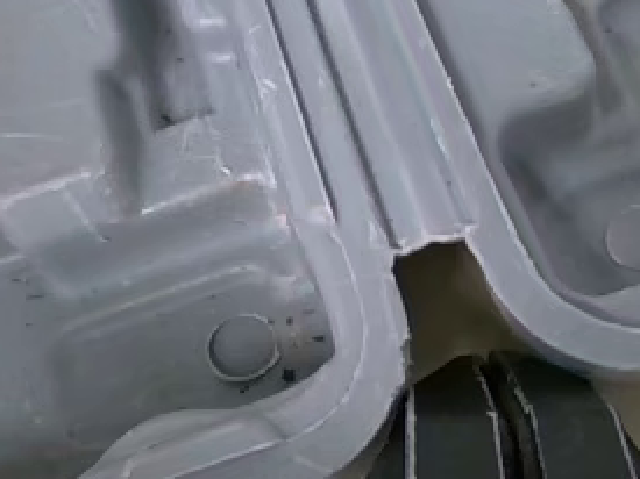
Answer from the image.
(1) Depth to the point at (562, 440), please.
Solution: 73 mm.
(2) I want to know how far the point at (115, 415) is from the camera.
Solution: 99 mm.
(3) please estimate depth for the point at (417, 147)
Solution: 90 mm.
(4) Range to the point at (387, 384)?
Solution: 79 mm.
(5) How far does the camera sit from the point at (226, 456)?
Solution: 78 mm.
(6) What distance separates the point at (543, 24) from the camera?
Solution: 97 mm.
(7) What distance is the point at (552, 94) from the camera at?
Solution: 93 mm.
